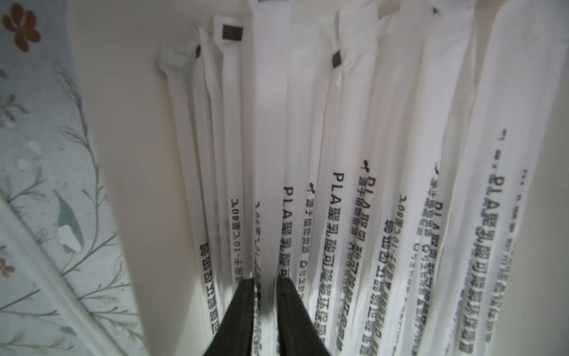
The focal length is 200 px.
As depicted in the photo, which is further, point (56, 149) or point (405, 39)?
point (56, 149)

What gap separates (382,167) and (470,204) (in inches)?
1.60

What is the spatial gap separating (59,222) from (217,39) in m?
0.126

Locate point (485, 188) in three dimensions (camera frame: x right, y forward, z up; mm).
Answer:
(89, 82, -5)

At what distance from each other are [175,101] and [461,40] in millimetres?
112

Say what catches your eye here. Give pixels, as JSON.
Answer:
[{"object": "storage box", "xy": [129, 147]}]

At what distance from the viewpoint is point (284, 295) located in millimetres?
80

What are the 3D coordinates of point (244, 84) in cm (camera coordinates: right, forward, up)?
(-1.0, 8.0, 3.4)

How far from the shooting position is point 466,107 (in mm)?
77

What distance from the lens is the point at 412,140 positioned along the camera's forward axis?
0.254 ft

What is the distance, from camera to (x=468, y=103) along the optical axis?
76 mm

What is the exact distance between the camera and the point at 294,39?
3.03 inches

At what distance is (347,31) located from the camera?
8.0 cm

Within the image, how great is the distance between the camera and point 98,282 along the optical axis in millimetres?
118

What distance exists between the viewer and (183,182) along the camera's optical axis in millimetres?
88

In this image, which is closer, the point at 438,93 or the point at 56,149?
the point at 438,93

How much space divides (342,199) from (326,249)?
0.075ft
